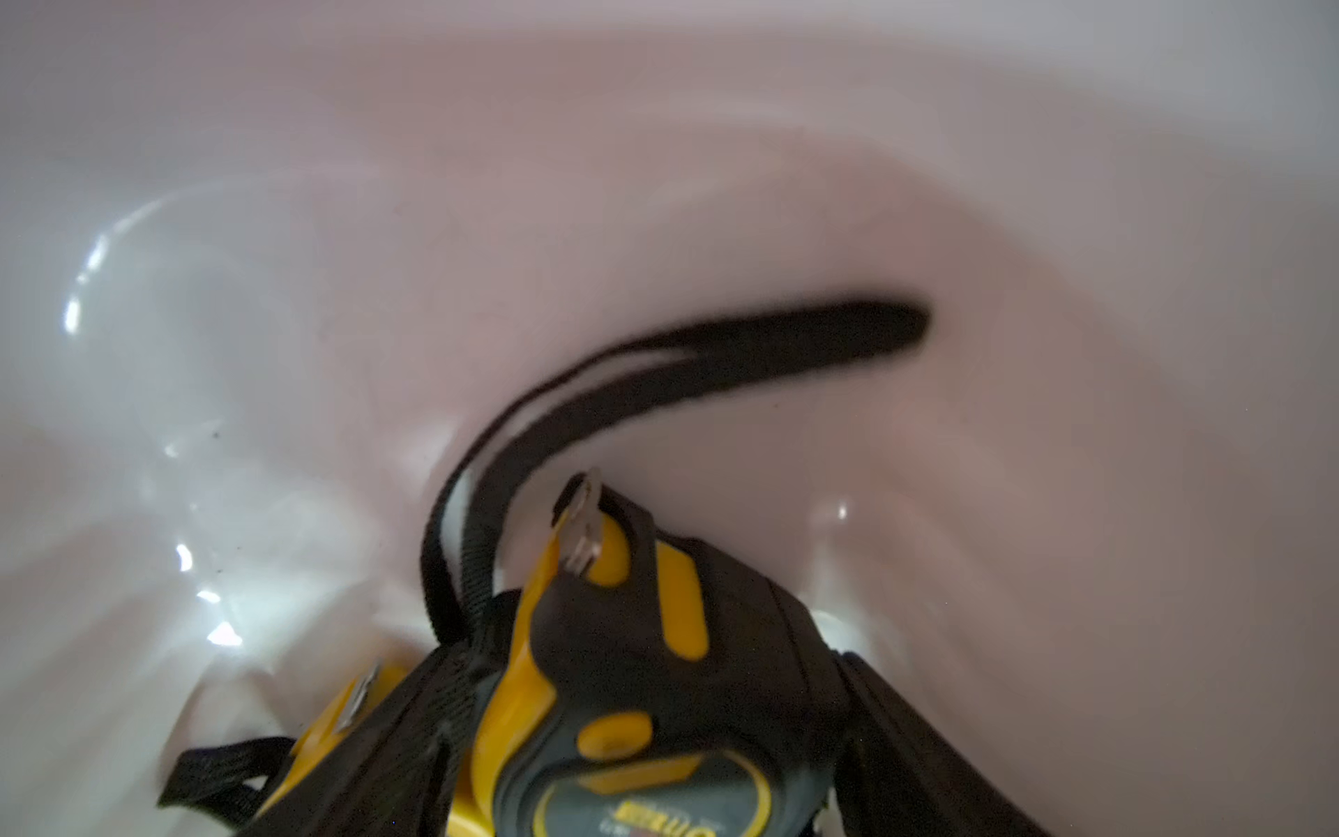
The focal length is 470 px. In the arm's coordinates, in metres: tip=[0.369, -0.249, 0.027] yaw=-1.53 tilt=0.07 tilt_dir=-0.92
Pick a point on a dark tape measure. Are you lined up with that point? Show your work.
Dark tape measure: at (639, 699)
Where the gripper would land: (654, 677)
Error right in the image: about -0.003 m
Error up in the image: about 0.020 m, ignoring height (the point only appears below the landing spot because of the viewpoint)
Image right, in the arm's axes = (cos(yaw), sin(yaw)) = (cos(-1.53), sin(-1.53)) = (0.041, -0.999)
Image up, in the arm's axes = (-sin(yaw), cos(yaw)) = (0.999, 0.041)
Move = error right * image right + error up * image up = -0.003 * (0.041, -0.999) + 0.020 * (0.999, 0.041) = (0.020, 0.004) m
Goal = tip + move = (0.369, -0.249) + (0.020, 0.004) = (0.389, -0.245) m
Length of the move = sqrt(0.020^2 + 0.004^2) = 0.02040 m
Lined up (within 0.02 m)? 0.02040 >= 0.02, so no
